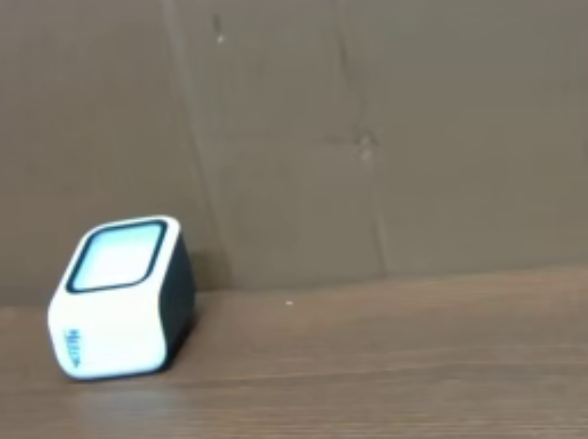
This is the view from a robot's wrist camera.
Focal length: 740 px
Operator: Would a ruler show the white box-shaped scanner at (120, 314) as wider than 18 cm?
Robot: Nope.
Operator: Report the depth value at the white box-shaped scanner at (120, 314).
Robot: ~54.9 cm.
